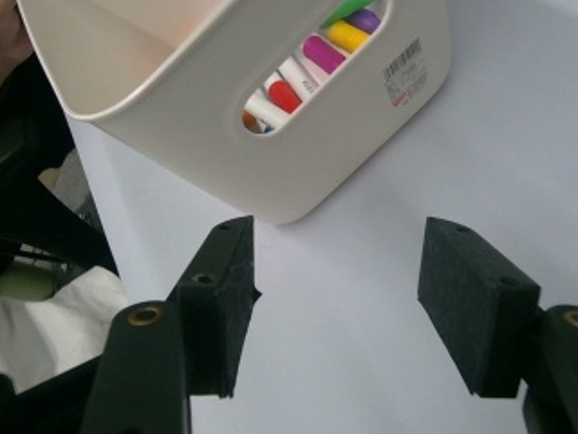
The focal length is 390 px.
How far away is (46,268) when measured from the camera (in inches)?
59.17

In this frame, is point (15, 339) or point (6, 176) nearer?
point (15, 339)

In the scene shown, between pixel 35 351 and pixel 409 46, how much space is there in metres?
0.424

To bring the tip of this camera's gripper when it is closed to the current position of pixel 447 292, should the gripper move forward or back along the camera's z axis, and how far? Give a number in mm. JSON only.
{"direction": "back", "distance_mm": 25}

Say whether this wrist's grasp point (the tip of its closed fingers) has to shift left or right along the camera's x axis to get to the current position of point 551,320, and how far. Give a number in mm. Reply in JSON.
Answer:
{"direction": "right", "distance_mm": 32}

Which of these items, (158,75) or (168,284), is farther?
(168,284)

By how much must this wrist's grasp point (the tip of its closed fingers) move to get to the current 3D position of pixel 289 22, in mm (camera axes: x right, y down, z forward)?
(-11, -80, 36)

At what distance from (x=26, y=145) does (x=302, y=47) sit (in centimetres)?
33.9

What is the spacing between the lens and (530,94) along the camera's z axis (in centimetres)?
22.0

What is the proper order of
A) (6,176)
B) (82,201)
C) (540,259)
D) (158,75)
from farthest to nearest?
(82,201) → (6,176) → (540,259) → (158,75)

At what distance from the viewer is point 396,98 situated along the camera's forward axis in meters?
0.217

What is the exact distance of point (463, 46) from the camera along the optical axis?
0.824 ft

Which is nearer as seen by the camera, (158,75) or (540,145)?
(158,75)

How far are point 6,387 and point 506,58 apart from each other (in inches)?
10.85

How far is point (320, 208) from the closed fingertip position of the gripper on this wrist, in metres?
0.149

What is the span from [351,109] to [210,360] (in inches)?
6.27

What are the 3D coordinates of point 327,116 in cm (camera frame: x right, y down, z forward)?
(2.0, -5.0, 19.7)

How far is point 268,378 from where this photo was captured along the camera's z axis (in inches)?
9.28

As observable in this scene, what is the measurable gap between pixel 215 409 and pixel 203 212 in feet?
0.465

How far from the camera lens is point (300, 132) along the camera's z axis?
195mm

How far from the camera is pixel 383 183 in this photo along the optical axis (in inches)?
9.62

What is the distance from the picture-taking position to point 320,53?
0.281 m

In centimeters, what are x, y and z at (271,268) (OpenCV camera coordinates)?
(-1.1, 3.4, 26.2)

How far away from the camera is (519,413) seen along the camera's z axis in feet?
0.565

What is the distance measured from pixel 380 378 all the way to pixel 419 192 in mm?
107

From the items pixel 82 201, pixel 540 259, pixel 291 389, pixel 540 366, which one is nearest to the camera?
pixel 540 366

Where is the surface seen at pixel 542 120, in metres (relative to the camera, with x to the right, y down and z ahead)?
(0.140, -0.053, 0.211)
